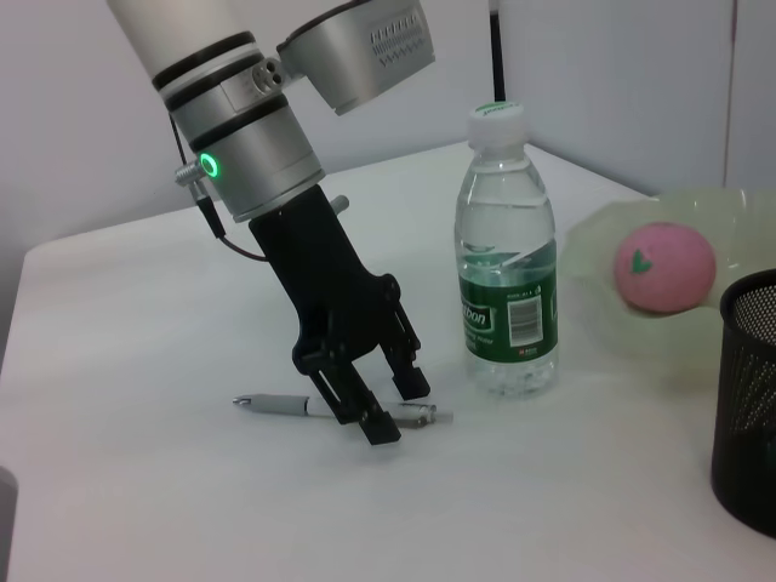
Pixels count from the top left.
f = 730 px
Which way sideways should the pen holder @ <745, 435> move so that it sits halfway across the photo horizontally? Left.
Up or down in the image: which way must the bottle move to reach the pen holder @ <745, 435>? Down.
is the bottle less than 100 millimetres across Yes.
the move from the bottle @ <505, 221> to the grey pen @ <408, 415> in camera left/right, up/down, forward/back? 54 millimetres to the left / 116 millimetres down / 44 millimetres forward.
